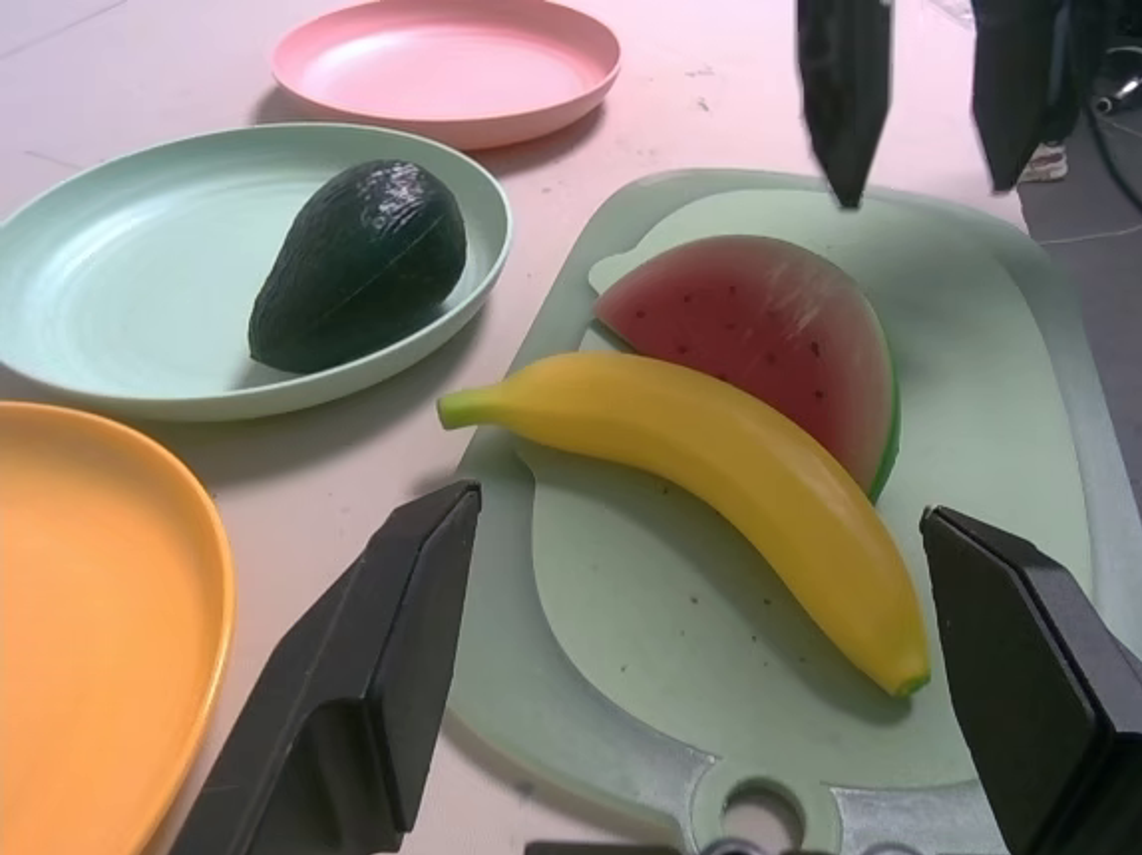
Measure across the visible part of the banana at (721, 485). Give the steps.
Physical span ≈ 13.9 cm
Edge pixels: (526, 368), (915, 601)
Span in pixels = sqrt((915 - 526)^2 + (601 - 368)^2) = 453 px
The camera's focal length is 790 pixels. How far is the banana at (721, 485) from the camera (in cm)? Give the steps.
Distance from the camera = focal length * physical span / span in pixels = 790 * 13.9 / 453 = 24.2 cm
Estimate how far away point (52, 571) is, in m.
0.229
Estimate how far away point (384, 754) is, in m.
0.086
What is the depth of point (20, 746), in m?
0.195
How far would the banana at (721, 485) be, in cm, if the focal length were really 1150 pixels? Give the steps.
Distance from the camera = focal length * physical span / span in pixels = 1150 * 13.9 / 453 = 35.3 cm
